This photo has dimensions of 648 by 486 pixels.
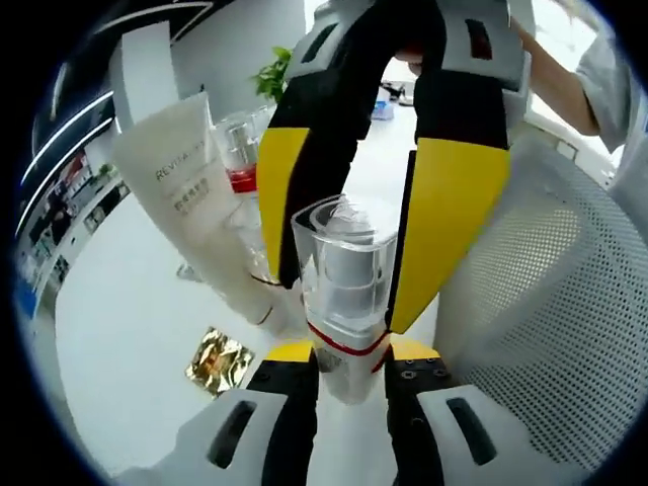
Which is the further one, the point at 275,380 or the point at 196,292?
the point at 196,292

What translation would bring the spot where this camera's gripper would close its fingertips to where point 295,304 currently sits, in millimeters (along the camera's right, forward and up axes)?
(-30, 13, 14)

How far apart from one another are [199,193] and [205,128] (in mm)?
35

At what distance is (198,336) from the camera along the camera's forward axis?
173mm

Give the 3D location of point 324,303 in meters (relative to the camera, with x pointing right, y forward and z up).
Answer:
(-0.005, 0.058, -0.015)

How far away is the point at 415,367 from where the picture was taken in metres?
0.07

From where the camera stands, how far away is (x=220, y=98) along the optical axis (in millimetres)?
1863

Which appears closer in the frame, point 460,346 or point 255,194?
point 255,194

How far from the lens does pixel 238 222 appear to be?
0.10 m

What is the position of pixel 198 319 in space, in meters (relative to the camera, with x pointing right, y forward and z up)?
(-0.159, 0.187, -0.077)

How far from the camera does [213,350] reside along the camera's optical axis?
0.16 metres

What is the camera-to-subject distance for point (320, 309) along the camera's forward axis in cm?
6.0

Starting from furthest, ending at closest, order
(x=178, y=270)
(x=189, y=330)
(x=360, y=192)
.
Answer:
(x=360, y=192) > (x=178, y=270) > (x=189, y=330)

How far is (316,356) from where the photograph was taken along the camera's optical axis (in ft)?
0.30

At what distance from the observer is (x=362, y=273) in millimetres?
48

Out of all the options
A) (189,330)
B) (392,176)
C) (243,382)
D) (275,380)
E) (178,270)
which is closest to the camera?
(275,380)

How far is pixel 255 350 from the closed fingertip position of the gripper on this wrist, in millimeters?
96

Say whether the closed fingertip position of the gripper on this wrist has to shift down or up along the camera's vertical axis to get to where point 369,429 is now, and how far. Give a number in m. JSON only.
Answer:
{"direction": "down", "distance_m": 0.084}

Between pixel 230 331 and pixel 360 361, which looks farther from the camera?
pixel 230 331

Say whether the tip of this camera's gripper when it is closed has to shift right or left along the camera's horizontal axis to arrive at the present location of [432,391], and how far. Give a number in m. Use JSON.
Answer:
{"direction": "right", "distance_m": 0.033}

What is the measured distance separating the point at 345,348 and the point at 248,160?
0.12 m

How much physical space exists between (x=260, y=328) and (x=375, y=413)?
126 mm

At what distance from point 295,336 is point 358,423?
0.306ft

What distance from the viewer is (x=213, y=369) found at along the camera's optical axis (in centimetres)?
15.0

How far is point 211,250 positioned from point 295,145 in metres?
0.08

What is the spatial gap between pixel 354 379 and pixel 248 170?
0.13m

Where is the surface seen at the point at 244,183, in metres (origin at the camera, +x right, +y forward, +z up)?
(-0.061, 0.118, 0.040)
